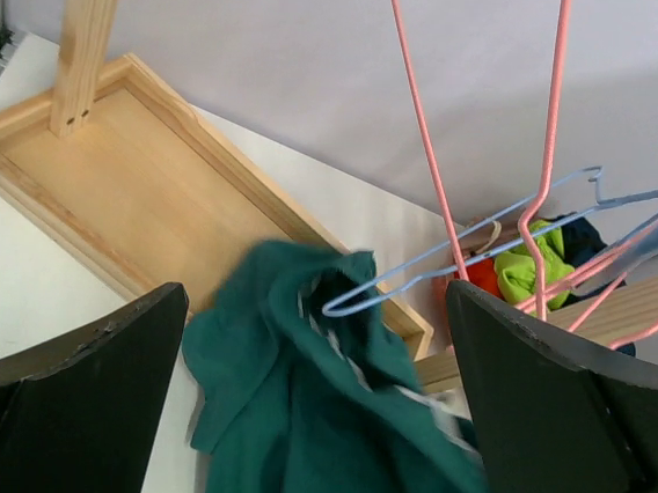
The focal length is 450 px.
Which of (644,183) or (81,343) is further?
(644,183)

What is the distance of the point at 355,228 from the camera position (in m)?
0.741

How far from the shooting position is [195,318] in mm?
470

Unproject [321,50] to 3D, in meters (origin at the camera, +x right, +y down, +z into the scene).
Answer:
(-0.011, -0.260, 0.587)

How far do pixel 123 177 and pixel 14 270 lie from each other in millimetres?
163

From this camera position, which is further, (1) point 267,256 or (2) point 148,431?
(1) point 267,256

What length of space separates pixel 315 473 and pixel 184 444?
0.442 feet

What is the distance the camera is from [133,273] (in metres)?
0.459

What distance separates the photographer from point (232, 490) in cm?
42.3

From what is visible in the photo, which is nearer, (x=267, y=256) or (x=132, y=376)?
(x=132, y=376)

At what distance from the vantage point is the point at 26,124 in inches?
18.56

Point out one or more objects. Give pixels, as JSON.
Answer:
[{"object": "blue hanger", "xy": [432, 264]}]

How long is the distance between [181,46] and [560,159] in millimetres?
614

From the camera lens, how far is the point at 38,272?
0.448m

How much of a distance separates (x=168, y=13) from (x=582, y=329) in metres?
0.575

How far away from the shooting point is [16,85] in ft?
1.724

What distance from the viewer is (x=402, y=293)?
72.6 cm

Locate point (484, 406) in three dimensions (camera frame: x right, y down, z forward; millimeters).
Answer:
(40, 42, 118)
